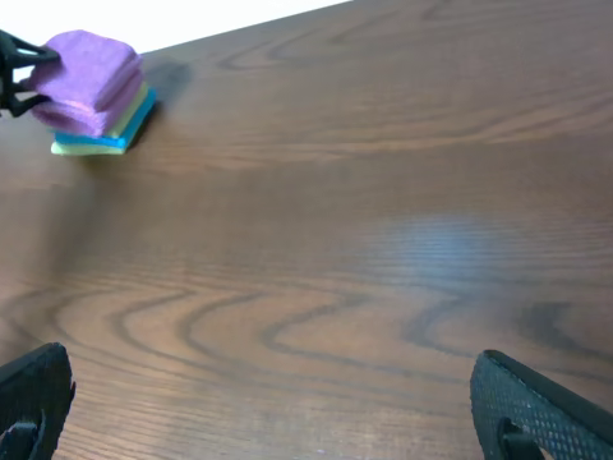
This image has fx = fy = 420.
The camera's distance to the spot at column 287, row 419 comes out to 14.1 in.
How much farther the spot at column 379, row 175 is than the spot at column 390, row 377 from the camera: 4.7 in.
Along the camera's viewing axis, the spot at column 144, row 225 is 21.3 in out.
